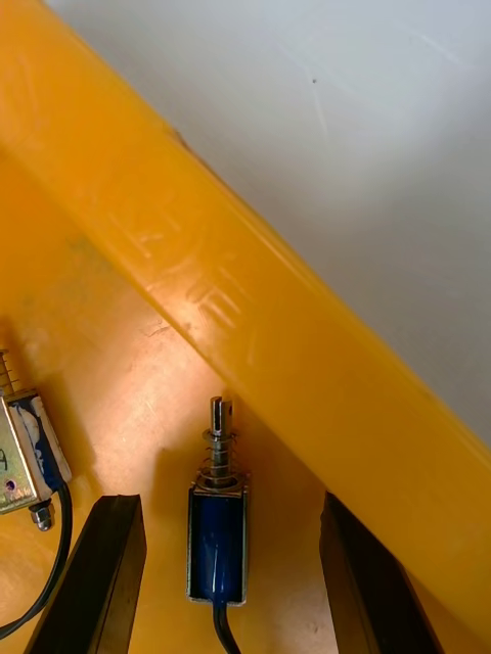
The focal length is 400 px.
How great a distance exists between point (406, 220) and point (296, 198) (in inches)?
1.17

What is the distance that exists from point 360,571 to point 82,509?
8.4 cm

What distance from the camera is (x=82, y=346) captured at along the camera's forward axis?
11.8cm

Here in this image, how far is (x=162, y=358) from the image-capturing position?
0.115 meters

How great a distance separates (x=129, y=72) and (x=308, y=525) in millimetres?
138

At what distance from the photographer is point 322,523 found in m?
0.101

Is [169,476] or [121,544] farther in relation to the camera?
[169,476]

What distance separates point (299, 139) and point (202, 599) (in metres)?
0.123

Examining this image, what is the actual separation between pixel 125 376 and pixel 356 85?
0.335ft

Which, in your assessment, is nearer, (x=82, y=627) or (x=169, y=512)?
(x=82, y=627)

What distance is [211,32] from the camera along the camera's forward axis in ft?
0.360

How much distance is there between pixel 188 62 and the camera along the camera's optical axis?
0.111m

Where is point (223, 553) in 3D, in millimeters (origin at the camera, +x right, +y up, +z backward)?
(-3, -60, -101)

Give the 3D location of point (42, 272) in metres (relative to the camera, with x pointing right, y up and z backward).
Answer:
(-0.057, 0.013, -0.119)

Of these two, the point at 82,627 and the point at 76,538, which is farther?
the point at 76,538

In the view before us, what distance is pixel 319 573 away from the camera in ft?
0.369

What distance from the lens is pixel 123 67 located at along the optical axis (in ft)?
0.372

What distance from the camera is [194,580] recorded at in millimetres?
102

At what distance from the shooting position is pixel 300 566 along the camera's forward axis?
4.45 inches

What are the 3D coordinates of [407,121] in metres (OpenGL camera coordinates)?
(0.045, 0.051, -0.104)

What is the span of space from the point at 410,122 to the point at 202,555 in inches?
4.90
